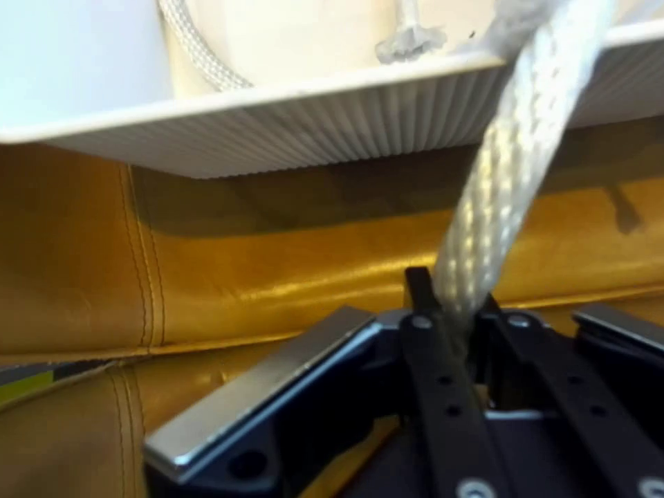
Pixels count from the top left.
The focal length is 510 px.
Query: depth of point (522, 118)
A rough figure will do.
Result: about 5 inches
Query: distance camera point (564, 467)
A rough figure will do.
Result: about 3 inches
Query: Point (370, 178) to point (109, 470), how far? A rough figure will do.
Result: about 9 inches
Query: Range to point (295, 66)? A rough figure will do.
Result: about 12 inches
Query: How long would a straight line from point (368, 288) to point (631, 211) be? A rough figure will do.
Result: about 6 inches
